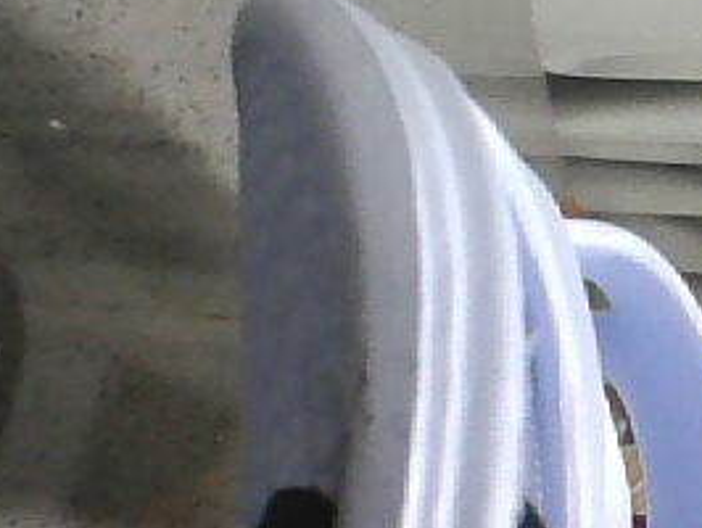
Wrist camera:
The point at [38, 370] appears at a camera distance of 0.286 m.
The distance between the lens and the point at [299, 225] is 0.123 m.
Between the point at [30, 207] and the point at [360, 233], the lens is nearest to the point at [360, 233].
